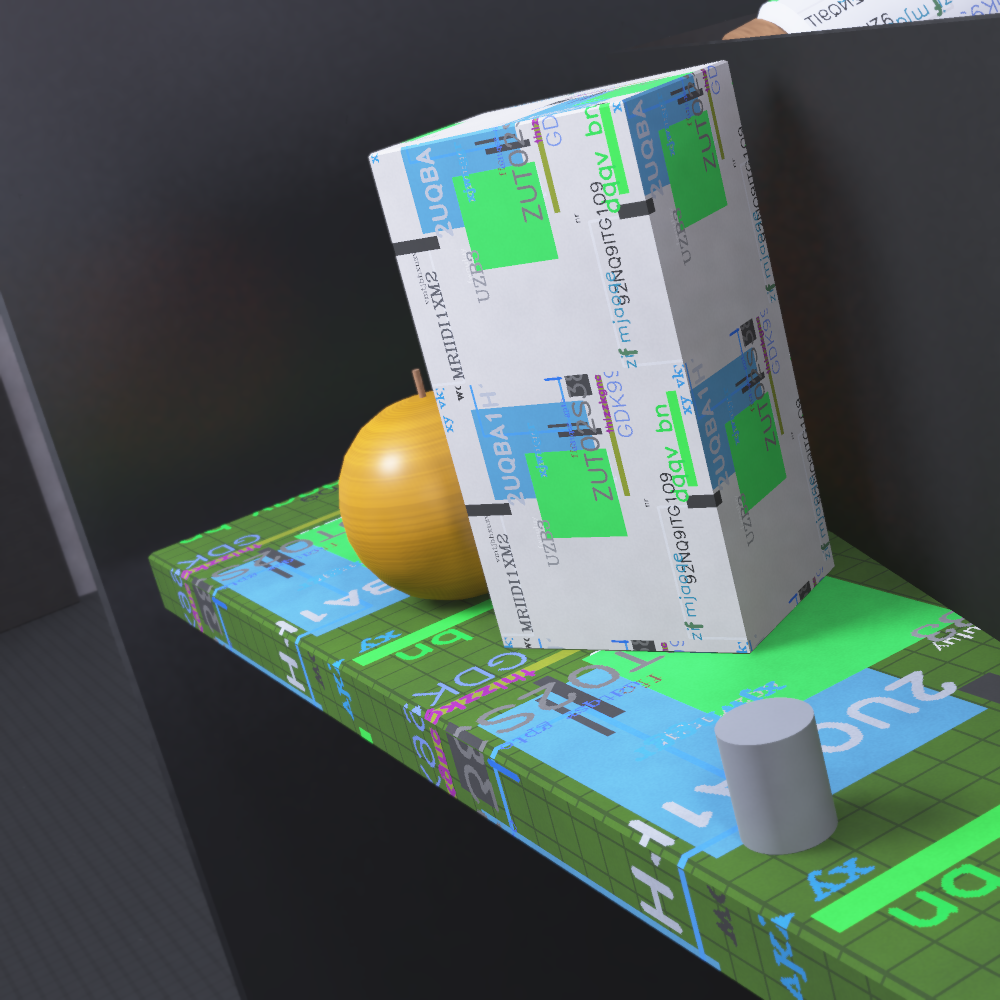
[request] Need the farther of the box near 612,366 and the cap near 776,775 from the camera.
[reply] The box
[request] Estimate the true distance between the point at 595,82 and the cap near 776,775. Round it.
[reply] 65cm
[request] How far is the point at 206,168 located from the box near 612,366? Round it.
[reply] 43cm
